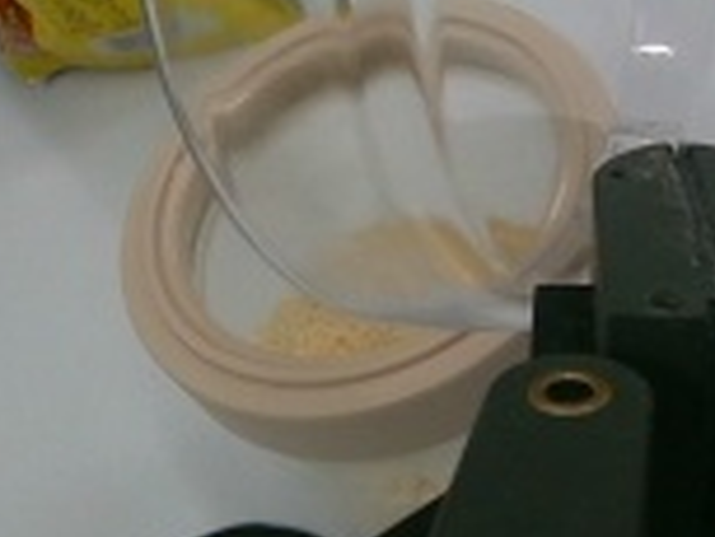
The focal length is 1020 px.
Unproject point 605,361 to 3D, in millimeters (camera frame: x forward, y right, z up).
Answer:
(75, 18, -7)

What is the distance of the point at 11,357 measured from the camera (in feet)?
0.985

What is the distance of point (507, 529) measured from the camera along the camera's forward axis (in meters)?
0.060

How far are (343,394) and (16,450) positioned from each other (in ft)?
0.539

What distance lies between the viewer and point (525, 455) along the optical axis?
66 millimetres

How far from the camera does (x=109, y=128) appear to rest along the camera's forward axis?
1.101 feet

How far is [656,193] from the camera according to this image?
10.2 cm

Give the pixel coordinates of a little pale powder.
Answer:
(338,333)

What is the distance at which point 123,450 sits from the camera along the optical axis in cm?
26.9

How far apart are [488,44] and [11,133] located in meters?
0.224

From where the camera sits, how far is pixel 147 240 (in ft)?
0.560

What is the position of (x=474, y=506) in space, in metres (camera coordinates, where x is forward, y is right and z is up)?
(0.062, 0.007, -0.014)

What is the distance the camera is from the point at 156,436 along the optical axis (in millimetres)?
268
